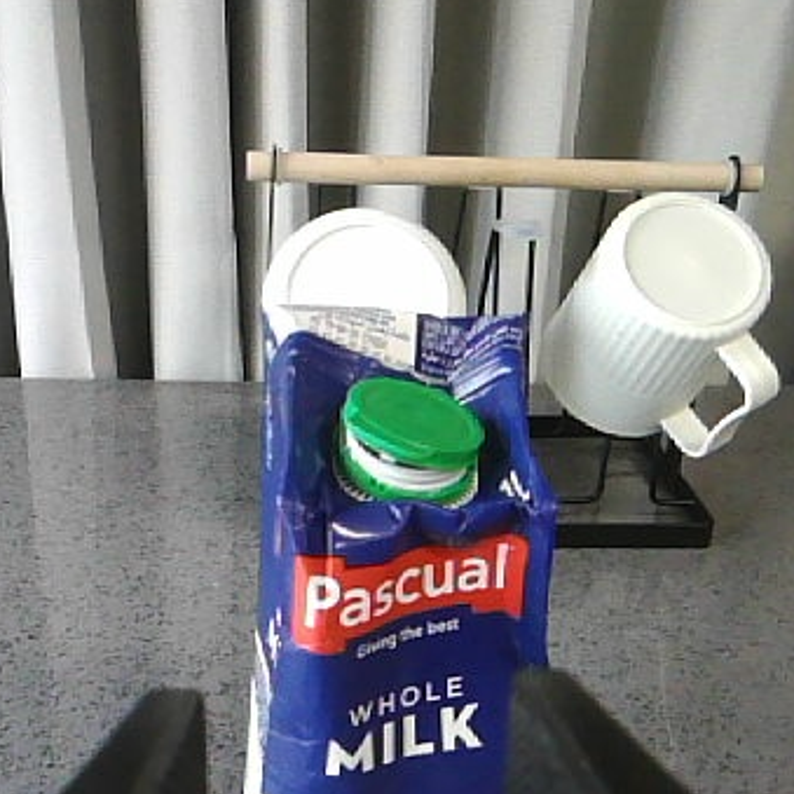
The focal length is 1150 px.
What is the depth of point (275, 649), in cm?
23.6
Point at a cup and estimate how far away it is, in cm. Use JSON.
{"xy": [668, 296], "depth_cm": 49.0}
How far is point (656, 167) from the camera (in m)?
0.541
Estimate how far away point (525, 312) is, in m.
0.537
